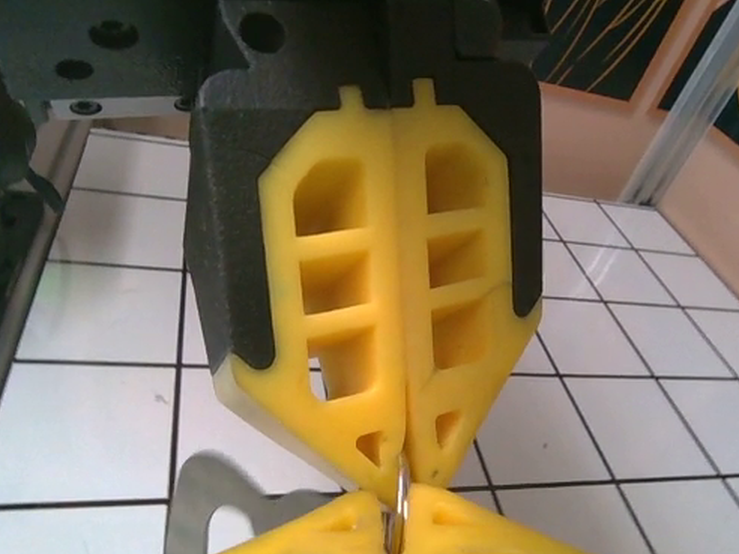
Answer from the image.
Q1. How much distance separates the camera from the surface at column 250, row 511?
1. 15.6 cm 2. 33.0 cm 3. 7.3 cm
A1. 2

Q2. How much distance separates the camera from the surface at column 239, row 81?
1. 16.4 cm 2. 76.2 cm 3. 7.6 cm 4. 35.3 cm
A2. 3

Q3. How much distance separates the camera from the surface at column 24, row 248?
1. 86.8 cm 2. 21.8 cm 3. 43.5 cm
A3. 3

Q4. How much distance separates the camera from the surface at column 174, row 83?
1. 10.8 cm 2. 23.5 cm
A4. 1

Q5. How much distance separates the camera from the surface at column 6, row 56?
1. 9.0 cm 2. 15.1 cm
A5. 1

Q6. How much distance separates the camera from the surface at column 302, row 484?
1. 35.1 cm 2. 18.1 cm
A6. 1

